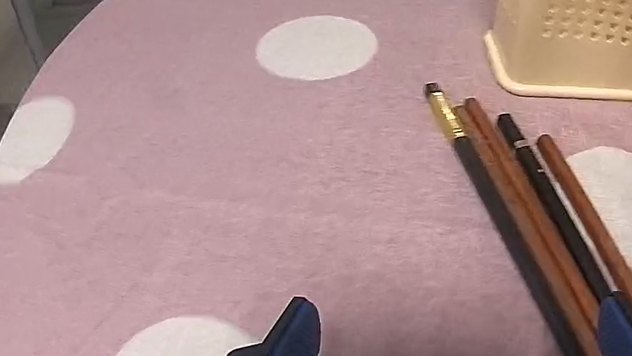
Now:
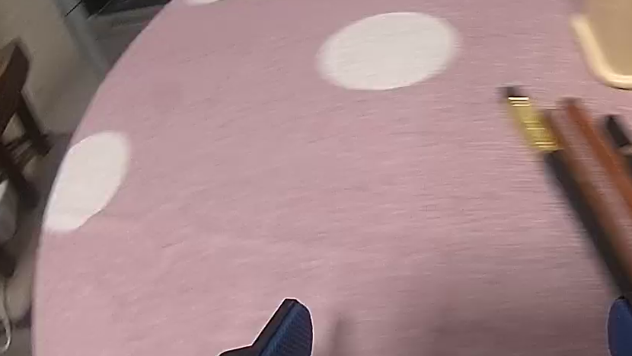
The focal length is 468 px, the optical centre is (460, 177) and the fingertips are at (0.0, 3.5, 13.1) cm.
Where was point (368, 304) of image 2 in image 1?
[282, 254]
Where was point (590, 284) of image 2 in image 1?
[474, 249]
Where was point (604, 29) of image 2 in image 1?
[506, 42]
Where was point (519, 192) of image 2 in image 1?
[418, 171]
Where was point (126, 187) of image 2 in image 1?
[70, 147]
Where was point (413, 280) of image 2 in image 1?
[321, 236]
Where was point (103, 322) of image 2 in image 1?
[42, 263]
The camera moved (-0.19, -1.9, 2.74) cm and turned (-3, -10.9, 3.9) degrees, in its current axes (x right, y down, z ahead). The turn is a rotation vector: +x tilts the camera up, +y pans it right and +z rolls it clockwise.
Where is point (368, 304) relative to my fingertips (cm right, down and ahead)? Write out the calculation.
Same point in image 1: (282, 254)
Lens distortion: small
Corrected for the turn = (282, 254) rotated by (3, 10.9, -3.9) degrees = (383, 234)
Parallax in y = 234 - 304 = -70 px
Pixels from centre = 234 - 177 = 57 px
Depth = (focal length · move down - pixels from centre · move ahead) / parallax = (468 · (-1.9) - 57 · 2.74) / (-70) = (-889.2 - 156.18) / (-70) = -1045.38 / (-70) = 14.9 cm
Right of the camera ≈ -3.0 cm
Down from the camera ≈ 4.2 cm
From the fingertips = (right, down, depth) - fingertips = (-3.0, 4.2, 14.9) - (0.0, 3.5, 13.1) = (-3.0, 0.7, 1.8) cm
Between the fingers? no
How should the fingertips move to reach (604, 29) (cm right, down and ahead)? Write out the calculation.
Same point in image 1: (506, 42)
Lens distortion: too large to triangulate
Estimated depth ≈ 20.4 cm
Right of the camera ≈ 6.7 cm
Down from the camera ≈ -6.9 cm
From the fingertips = (right, down, depth) - fingertips = (6.7, -6.9, 20.4) - (0.0, 3.5, 13.1) = (6.7, -10.4, 7.3) cm
Between the fingers? no
